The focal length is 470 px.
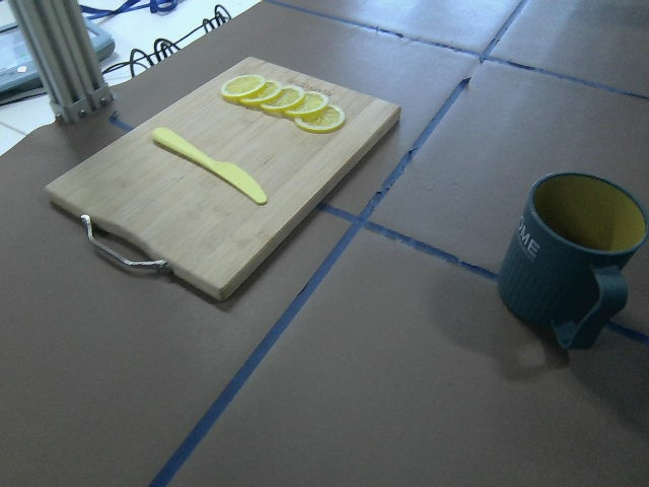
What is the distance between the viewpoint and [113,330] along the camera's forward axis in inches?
14.91

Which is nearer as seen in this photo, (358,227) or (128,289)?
(128,289)

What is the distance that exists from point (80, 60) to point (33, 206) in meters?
0.187

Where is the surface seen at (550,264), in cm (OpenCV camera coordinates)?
(16.0, 1.3, 33.5)

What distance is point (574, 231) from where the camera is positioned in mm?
391

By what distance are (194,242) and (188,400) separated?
14.2cm

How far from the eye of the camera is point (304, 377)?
351 millimetres

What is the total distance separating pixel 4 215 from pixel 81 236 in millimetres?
92

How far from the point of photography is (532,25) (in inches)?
30.12

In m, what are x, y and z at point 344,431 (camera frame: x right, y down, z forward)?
(0.013, 0.128, 0.324)

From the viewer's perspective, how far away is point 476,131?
0.566 m

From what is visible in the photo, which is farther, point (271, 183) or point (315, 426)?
point (271, 183)

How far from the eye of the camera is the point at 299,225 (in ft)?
1.508

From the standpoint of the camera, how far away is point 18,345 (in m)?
0.369

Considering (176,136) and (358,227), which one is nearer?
(358,227)

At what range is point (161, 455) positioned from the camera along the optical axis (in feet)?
1.029

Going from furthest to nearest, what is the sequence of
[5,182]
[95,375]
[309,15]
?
[309,15] > [5,182] > [95,375]

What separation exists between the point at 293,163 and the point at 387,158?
0.359 feet

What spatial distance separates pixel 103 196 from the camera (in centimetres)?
46.3

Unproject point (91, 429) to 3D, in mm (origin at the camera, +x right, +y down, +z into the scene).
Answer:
(-161, 127, 325)

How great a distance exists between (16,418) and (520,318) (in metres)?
0.387

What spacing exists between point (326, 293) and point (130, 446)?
0.184 metres

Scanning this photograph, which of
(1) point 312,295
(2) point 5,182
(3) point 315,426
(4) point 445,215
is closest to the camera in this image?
(3) point 315,426
